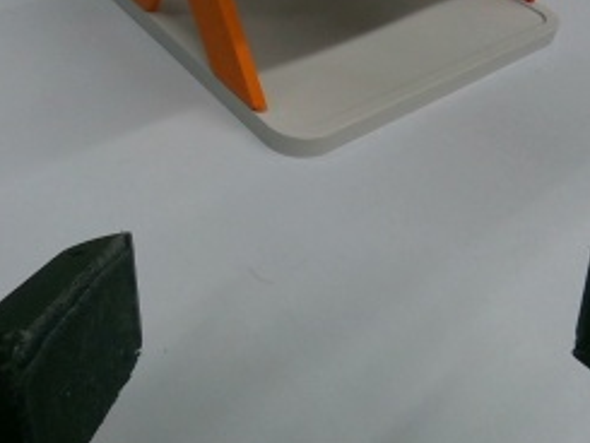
The surface at x=316, y=297 and the surface at x=191, y=439 are 6.8 centimeters apart.
In the depth comparison of the surface at x=398, y=80 and the surface at x=71, y=403, the closer one is the surface at x=71, y=403.
The segment joining the surface at x=391, y=422 and the surface at x=586, y=408 has a length of 7.3 centimeters.
The estimated depth of the surface at x=292, y=18 from the camera is 32.2 centimeters.
